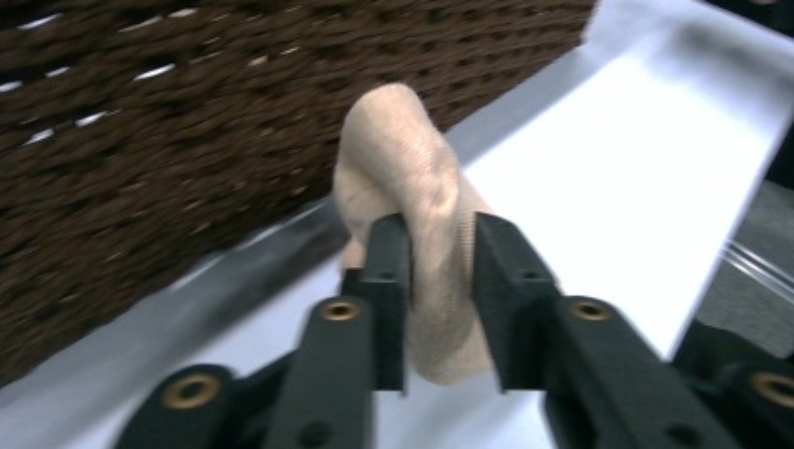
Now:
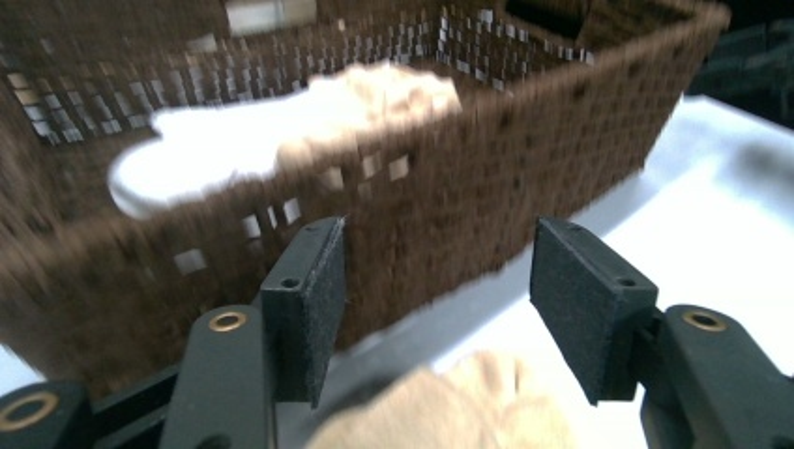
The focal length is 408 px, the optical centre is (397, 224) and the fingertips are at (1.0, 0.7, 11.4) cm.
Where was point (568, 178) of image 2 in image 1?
[500, 29]
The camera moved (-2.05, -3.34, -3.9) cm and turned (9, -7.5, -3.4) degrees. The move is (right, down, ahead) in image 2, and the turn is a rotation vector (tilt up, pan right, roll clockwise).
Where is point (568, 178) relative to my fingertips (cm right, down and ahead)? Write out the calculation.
In image 1: (500, 29)
Lens distortion: small
Without the rotation = (500, 29) rotated by (-9, 7.5, 3.4) degrees = (561, 104)
Parallax in y = 104 - 178 = -74 px
Pixels from centre = 104 - 224 = -120 px
Depth = (focal length * move down - pixels from centre * move ahead) / parallax = (408 * (-3.34) - (-120) * (-3.9)) / (-74) = (-1362.72 - 468) / (-74) = -1830.72 / (-74) = 24.7 cm
Right of the camera = (x - centre x) * depth / focal length = (568 - 397) * 24.7 / 408 = 10.4 cm
Down from the camera = (y - centre y) * depth / focal length = (178 - 224) * 24.7 / 408 = -2.8 cm
From the fingertips = (right, down, depth) - fingertips = (10.4, -2.8, 24.7) - (1.0, 0.7, 11.4) = (9.4, -3.5, 13.3) cm
Between the fingers? no
